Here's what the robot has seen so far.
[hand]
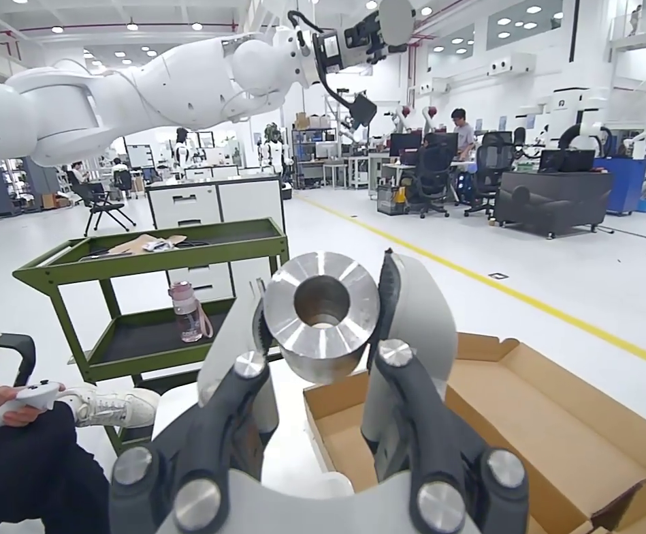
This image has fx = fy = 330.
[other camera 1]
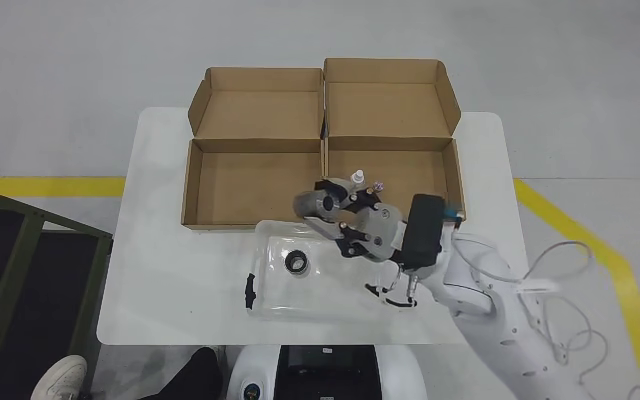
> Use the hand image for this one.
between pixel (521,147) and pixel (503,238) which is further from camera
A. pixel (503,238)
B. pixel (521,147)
B
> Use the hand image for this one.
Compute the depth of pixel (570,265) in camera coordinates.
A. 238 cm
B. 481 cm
A
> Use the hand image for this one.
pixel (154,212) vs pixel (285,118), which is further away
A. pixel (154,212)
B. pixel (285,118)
B
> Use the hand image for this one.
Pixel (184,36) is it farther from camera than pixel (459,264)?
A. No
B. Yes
B
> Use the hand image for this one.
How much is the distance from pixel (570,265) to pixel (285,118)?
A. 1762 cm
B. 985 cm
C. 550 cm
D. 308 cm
C
